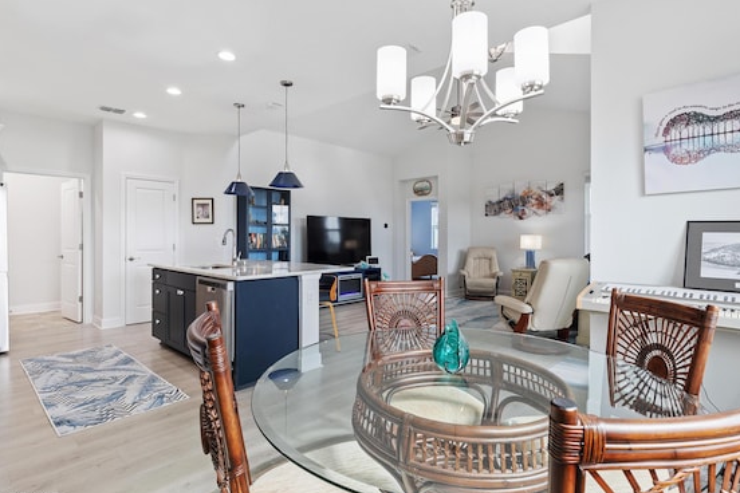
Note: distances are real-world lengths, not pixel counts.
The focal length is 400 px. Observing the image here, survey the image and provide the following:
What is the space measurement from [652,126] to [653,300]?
1208 mm

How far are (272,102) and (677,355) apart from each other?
14.2 ft

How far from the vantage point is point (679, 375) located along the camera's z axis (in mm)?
1472

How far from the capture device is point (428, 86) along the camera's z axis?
87.9 inches

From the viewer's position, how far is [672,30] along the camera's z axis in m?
2.19

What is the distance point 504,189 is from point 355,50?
509cm

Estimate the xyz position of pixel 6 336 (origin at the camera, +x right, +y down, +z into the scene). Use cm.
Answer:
(-367, 91, 423)

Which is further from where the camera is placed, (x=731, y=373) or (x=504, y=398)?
(x=731, y=373)

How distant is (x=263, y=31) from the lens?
116 inches

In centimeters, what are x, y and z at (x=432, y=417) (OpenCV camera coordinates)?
(20, 55, 130)

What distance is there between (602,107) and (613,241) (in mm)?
833

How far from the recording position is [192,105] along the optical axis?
4.63 m

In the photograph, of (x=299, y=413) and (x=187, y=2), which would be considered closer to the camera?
(x=299, y=413)

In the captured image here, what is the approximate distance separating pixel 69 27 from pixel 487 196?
6.66 metres

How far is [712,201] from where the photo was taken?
2.06 metres

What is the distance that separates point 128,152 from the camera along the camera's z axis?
540 cm

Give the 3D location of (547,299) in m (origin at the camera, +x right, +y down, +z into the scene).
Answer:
(1.72, 0.51, 3.87)

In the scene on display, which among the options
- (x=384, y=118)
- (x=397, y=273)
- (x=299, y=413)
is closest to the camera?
(x=299, y=413)

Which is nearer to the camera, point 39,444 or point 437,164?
point 39,444

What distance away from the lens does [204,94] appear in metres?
4.29

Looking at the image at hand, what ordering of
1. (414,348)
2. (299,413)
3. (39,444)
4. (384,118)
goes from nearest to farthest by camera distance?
(299,413) < (414,348) < (39,444) < (384,118)

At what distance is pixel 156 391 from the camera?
3.11m

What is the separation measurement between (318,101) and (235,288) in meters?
2.42
